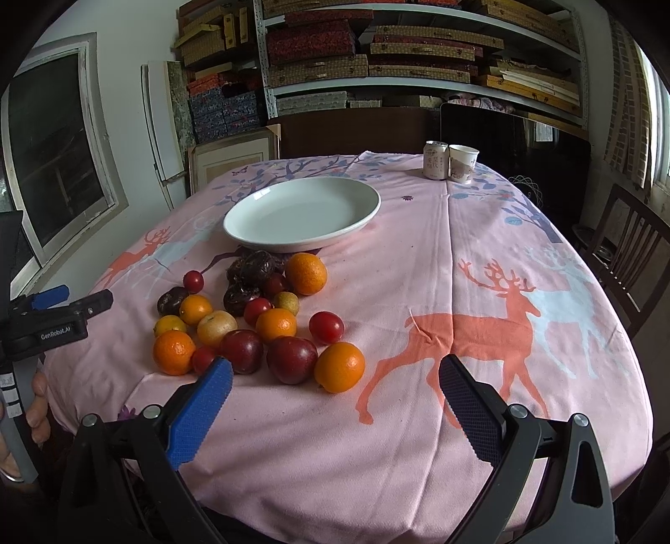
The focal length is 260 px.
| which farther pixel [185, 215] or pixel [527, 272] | pixel [185, 215] |
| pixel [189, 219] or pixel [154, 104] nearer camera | pixel [189, 219] |
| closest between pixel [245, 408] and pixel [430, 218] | pixel [245, 408] |
